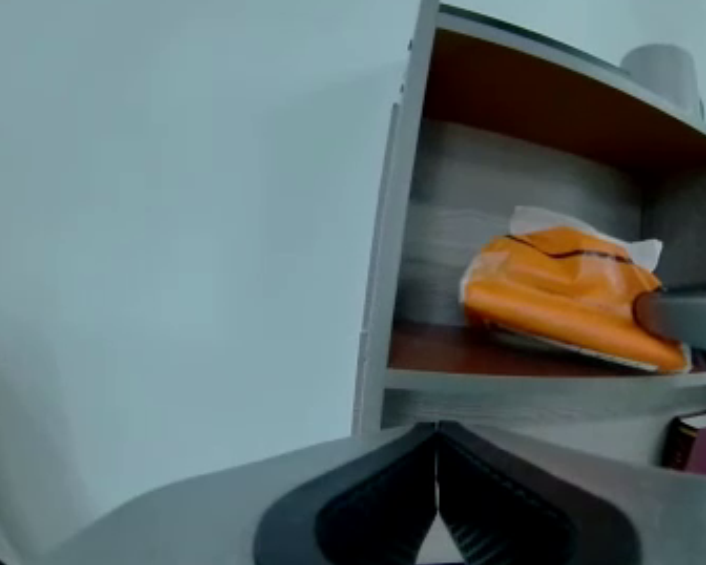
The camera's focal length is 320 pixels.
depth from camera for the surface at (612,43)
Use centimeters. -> 24.4 cm.
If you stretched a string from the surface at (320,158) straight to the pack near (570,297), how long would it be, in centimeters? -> 24.2 cm.
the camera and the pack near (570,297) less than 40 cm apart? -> Yes.
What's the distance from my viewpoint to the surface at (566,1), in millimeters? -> 245 mm.
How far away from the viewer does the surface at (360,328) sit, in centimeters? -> 30.0 cm.
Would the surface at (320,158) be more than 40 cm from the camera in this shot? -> No.
